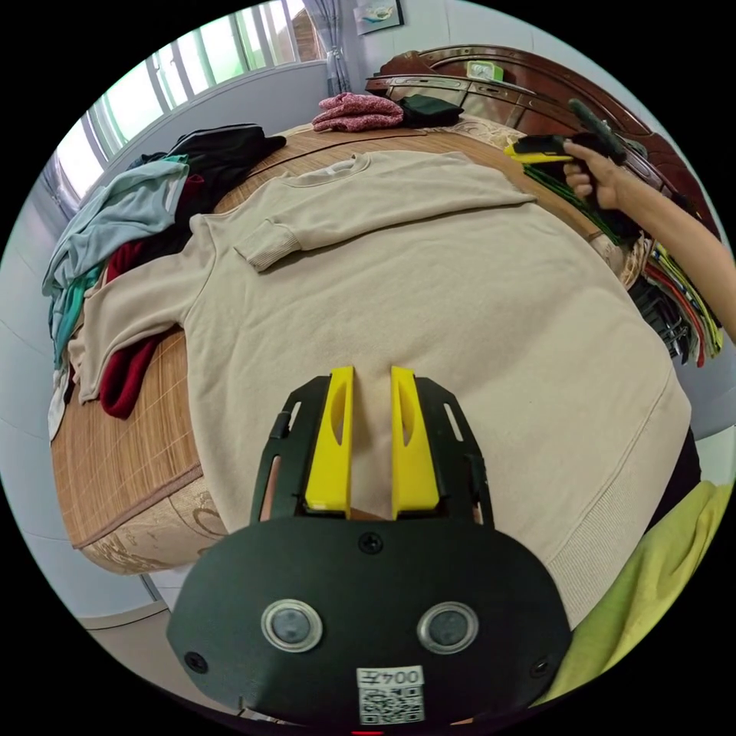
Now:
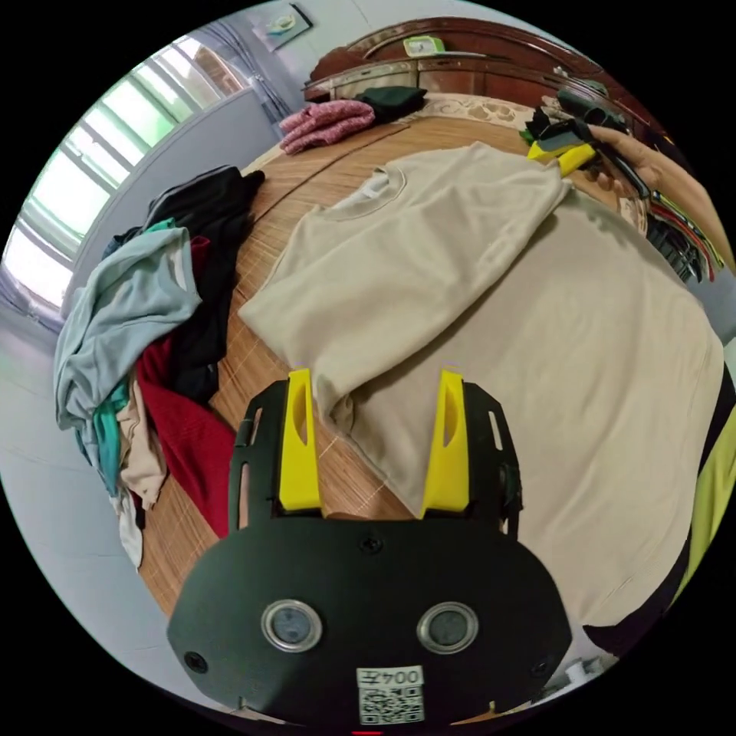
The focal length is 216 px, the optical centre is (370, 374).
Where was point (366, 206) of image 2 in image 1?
[318, 179]
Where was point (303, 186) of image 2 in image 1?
[299, 158]
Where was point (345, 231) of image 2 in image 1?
[289, 194]
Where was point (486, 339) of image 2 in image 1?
[316, 276]
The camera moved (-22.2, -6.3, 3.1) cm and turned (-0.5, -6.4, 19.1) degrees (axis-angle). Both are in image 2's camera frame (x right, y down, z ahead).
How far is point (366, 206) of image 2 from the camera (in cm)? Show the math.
In image 1: (318, 179)
Lens distortion: too large to triangulate
Estimated depth ≈ 37.4 cm
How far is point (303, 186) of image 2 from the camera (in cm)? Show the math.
In image 1: (299, 158)
Lens distortion: too large to triangulate
Estimated depth ≈ 52.1 cm
